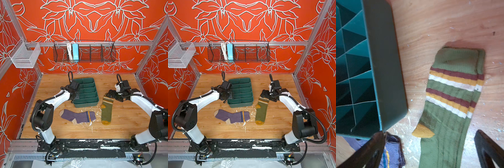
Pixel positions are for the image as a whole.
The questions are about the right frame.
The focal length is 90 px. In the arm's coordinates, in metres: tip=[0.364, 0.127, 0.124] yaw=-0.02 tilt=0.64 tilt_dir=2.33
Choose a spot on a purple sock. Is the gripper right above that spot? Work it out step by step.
Purple sock: pixel (392, 152)
Going straight down, the gripper lands at: (452, 108)
Gap right in the image ≈ -0.158 m
Gap up in the image ≈ -0.131 m
Image right, in the arm's axes = (cos(yaw), sin(yaw)) = (cos(-0.02), sin(-0.02)) = (1.000, -0.020)
Image up, in the arm's axes = (-sin(yaw), cos(yaw)) = (0.020, 1.000)
Move = gap right × image right + gap up × image up = -0.158 × (1.000, -0.020) + (-0.131) × (0.020, 1.000) = (-0.161, -0.128) m
Goal = tip + move = (0.364, 0.127) + (-0.161, -0.128) = (0.203, -0.001) m
Distance to move = √((-0.161)² + (-0.128)²) = 0.206 m
Lined up (within 0.02 m)? 0.206 ≥ 0.02, so no
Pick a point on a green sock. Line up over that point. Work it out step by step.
Green sock: pixel (451, 94)
Going straight down, the gripper lands at: (452, 108)
Gap right in the image ≈ 0.000 m
Gap up in the image ≈ 0.025 m
Image right, in the arm's axes = (cos(yaw), sin(yaw)) = (cos(-0.02), sin(-0.02)) = (1.000, -0.020)
Image up, in the arm's axes = (-sin(yaw), cos(yaw)) = (0.020, 1.000)
Move = gap right × image right + gap up × image up = 0.000 × (1.000, -0.020) + 0.025 × (0.020, 1.000) = (0.001, 0.025) m
Goal = tip + move = (0.364, 0.127) + (0.001, 0.025) = (0.365, 0.152) m
Distance to move = √(0.001² + 0.025²) = 0.025 m
Lined up to begin with (within 0.02 m)? 0.025 ≥ 0.02, so no
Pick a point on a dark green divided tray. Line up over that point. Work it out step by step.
Dark green divided tray: pixel (386, 72)
Going straight down, the gripper lands at: (452, 108)
Gap right in the image ≈ -0.122 m
Gap up in the image ≈ 0.065 m
Image right, in the arm's axes = (cos(yaw), sin(yaw)) = (cos(-0.02), sin(-0.02)) = (1.000, -0.020)
Image up, in the arm's axes = (-sin(yaw), cos(yaw)) = (0.020, 1.000)
Move = gap right × image right + gap up × image up = -0.122 × (1.000, -0.020) + 0.065 × (0.020, 1.000) = (-0.121, 0.067) m
Goal = tip + move = (0.364, 0.127) + (-0.121, 0.067) = (0.243, 0.194) m
Distance to move = √((-0.121)² + 0.067²) = 0.138 m
Lined up to begin with (within 0.02 m)? 0.138 ≥ 0.02, so no
